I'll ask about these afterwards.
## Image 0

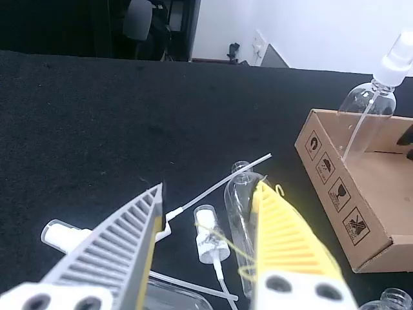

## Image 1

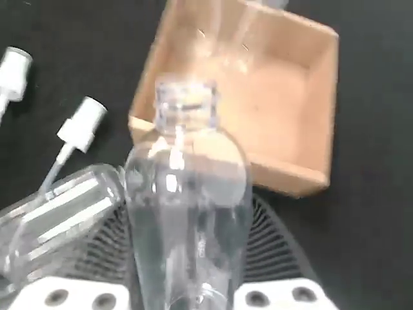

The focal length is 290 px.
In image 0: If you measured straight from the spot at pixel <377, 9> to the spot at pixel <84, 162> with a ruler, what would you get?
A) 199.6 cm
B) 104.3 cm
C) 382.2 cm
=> B)
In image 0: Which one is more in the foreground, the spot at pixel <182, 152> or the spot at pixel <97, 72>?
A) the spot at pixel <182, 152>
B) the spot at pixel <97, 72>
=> A)
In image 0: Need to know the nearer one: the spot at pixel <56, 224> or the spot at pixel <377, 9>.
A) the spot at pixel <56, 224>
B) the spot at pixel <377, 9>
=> A)
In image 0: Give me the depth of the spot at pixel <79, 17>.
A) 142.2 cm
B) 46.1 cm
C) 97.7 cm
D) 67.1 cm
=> D)
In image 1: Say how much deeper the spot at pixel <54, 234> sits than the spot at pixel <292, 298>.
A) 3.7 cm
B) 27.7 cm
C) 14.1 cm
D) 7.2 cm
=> C)
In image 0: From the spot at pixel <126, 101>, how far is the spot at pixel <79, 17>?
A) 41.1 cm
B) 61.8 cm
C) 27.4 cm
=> A)
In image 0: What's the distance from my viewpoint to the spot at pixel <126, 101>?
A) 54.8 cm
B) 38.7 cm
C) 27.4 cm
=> B)
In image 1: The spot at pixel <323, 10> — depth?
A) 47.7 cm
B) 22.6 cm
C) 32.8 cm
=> C)
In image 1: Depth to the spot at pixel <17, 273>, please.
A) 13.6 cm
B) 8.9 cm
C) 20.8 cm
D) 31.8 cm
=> C)
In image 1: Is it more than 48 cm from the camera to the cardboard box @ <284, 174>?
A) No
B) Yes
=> A)
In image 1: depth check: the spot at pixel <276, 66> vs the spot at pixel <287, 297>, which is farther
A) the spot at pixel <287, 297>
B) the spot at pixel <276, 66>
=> B)
